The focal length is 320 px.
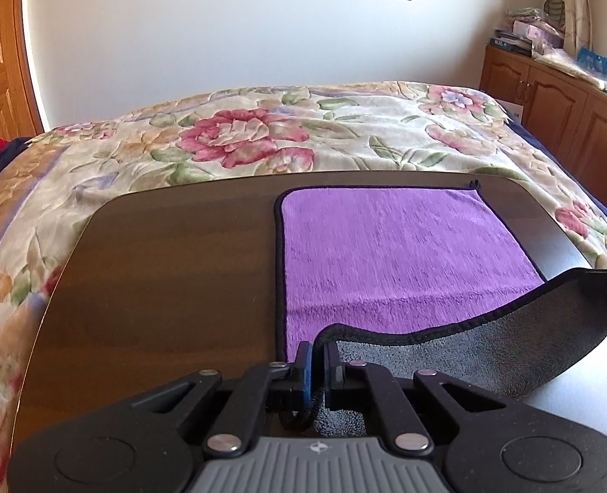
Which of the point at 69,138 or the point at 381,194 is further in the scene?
the point at 69,138

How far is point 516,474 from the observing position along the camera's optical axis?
1.51 inches

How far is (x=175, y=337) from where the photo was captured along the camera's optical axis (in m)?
0.236

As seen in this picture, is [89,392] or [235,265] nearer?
[89,392]

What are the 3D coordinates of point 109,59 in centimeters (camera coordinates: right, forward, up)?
(-97.3, 116.3, 95.4)

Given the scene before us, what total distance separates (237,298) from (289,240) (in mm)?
83

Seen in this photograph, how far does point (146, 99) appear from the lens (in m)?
1.350

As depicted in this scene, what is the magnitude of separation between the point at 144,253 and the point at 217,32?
4.537 feet

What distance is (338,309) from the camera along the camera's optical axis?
24.9 cm

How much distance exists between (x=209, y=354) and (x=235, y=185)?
0.244 m

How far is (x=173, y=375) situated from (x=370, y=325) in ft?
0.518

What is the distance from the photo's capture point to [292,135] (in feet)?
1.895

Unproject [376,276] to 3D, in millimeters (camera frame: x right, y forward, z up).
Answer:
(65, 279, -26)

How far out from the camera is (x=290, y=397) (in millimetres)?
93

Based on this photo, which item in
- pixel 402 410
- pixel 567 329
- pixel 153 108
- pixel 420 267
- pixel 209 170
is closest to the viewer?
pixel 402 410

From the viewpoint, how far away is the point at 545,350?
17.0 centimetres

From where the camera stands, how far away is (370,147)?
538 mm

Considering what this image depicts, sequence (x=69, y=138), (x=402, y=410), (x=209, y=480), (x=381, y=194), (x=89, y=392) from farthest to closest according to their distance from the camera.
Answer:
(x=69, y=138) > (x=381, y=194) > (x=89, y=392) > (x=402, y=410) > (x=209, y=480)

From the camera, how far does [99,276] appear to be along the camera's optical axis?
28.8 cm

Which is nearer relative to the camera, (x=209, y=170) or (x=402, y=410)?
(x=402, y=410)

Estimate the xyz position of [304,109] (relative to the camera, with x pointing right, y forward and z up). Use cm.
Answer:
(-0.1, 68.8, 31.6)

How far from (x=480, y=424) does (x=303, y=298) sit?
20.8 cm

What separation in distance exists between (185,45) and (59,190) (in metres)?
1.159
